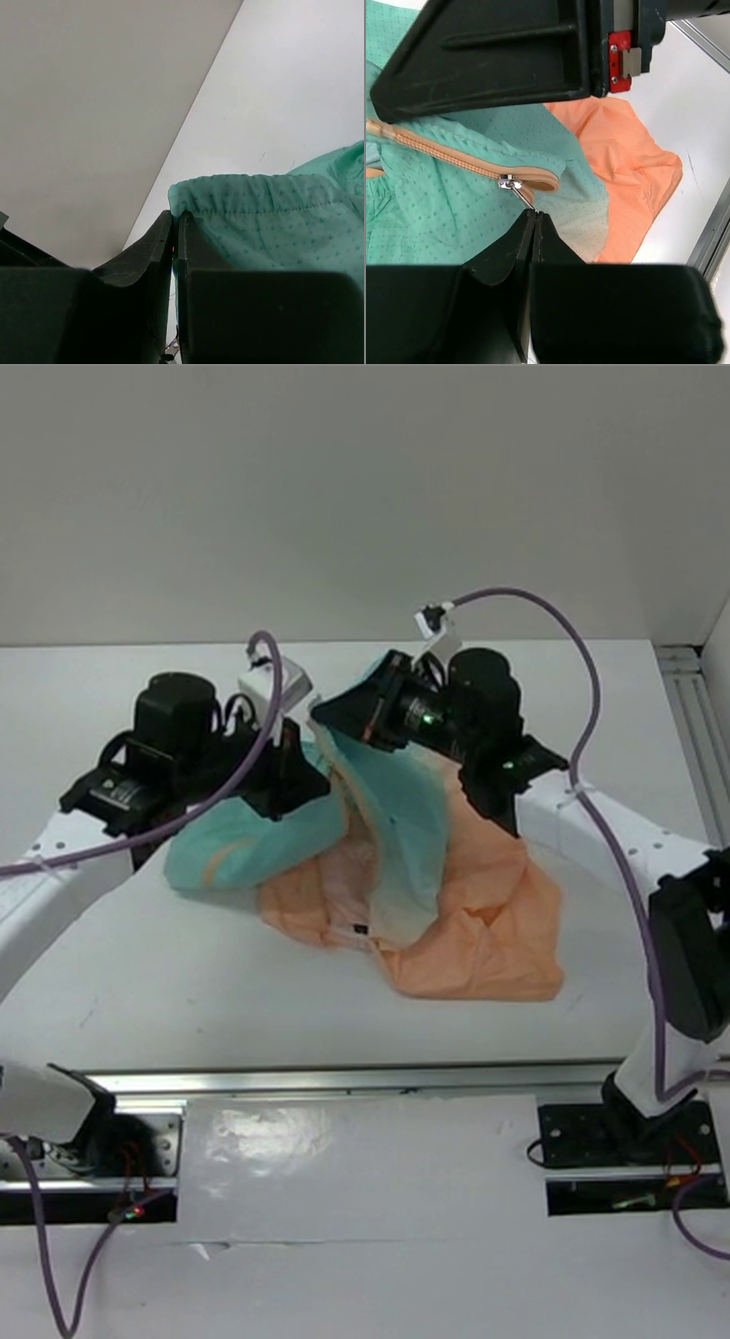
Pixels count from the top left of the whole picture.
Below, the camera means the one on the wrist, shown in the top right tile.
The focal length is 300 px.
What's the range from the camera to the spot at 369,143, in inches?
13.0 inches.
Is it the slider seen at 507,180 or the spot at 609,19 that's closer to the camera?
The nearer one is the spot at 609,19.
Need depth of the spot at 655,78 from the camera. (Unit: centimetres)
51.7 centimetres, roughly.
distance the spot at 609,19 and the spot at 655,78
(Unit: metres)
About 0.473 metres apart.
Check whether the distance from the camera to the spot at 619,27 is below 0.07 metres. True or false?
false
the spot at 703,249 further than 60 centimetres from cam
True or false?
false
